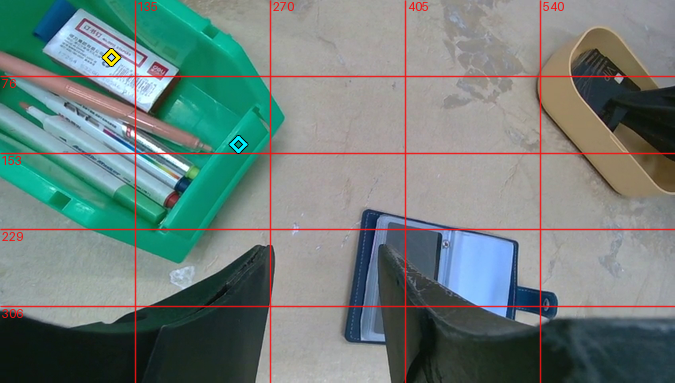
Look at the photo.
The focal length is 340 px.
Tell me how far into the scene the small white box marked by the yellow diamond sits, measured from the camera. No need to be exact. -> 9 inches
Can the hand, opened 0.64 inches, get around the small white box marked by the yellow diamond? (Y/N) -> N
